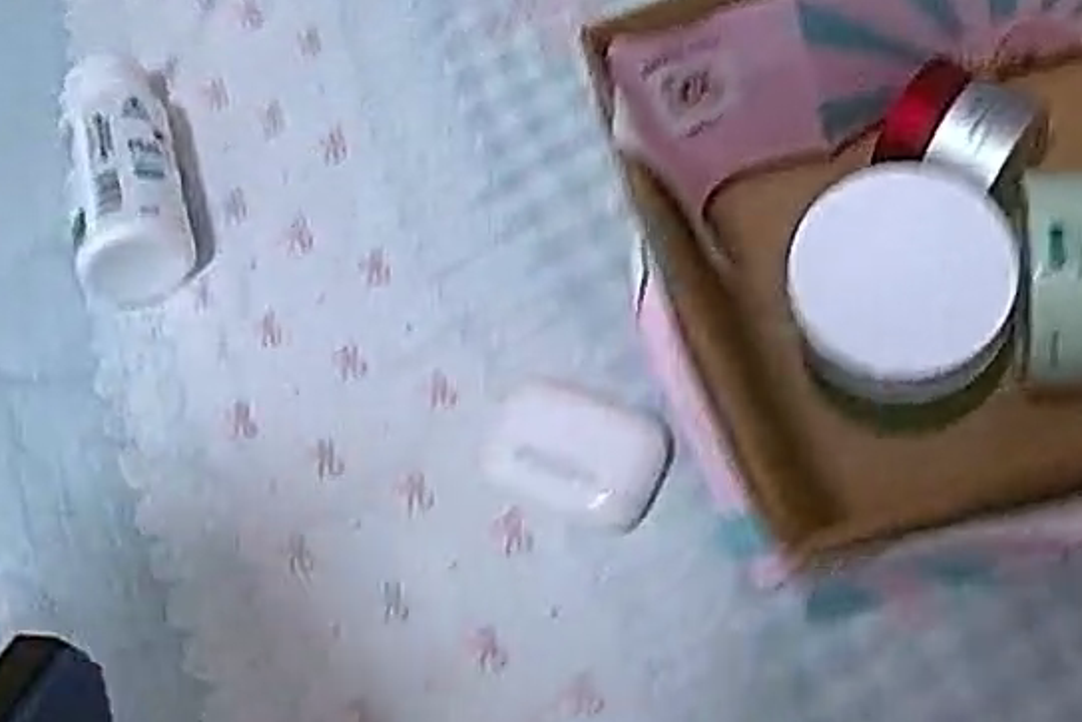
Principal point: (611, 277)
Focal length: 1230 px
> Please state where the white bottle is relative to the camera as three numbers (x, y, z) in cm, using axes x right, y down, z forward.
[-19.5, -4.5, 45.5]
